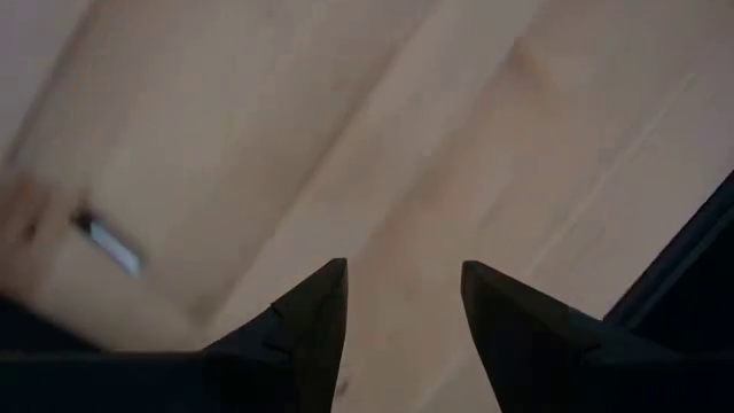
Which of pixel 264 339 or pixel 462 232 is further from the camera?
pixel 462 232

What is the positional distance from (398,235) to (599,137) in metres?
0.13

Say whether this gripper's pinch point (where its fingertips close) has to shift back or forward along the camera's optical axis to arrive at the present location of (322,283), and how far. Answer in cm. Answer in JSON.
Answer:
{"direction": "back", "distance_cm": 2.4}

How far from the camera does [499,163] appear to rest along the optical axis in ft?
0.69

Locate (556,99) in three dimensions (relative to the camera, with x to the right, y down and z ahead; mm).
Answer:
(104, -61, 204)

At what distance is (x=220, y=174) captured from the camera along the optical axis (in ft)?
0.66

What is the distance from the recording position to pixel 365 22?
18.9cm

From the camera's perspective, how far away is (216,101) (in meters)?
0.19

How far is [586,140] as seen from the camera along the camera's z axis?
210 mm

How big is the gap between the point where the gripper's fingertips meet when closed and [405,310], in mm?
122

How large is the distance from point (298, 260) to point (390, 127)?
3.57 inches

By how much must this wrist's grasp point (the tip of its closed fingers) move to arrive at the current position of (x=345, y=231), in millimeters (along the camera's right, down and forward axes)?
(-24, -7, 102)

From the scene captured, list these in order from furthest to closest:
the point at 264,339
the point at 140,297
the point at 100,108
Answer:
the point at 140,297, the point at 100,108, the point at 264,339

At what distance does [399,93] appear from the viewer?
0.649 ft

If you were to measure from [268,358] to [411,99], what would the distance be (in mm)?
170

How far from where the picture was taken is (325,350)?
0.250 ft

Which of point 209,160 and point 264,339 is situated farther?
point 209,160

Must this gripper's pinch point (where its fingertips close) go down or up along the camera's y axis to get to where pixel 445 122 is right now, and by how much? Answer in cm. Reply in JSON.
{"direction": "up", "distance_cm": 6.7}

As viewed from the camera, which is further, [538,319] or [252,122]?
[252,122]

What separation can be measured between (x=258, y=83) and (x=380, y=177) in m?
0.08

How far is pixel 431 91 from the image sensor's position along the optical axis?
199mm

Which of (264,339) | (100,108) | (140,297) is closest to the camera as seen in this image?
(264,339)

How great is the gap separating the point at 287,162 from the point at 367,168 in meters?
0.04

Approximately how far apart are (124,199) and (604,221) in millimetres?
275

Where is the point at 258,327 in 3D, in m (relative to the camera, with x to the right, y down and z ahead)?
(-0.019, 0.021, 0.065)

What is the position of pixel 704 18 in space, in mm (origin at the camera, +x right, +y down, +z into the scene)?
(182, -104, 201)

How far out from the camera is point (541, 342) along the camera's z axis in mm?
66
